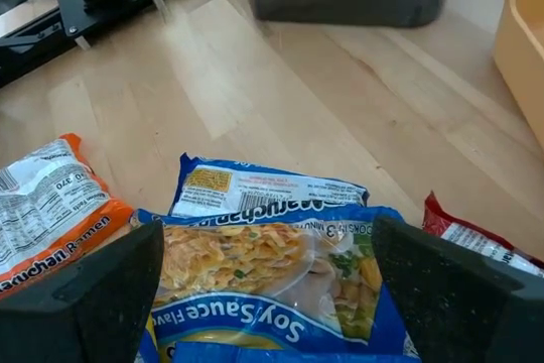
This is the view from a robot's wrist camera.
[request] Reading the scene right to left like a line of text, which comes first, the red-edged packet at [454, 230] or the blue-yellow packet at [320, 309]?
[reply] the red-edged packet
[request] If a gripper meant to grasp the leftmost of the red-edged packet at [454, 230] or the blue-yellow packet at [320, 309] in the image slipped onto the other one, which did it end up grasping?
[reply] the red-edged packet
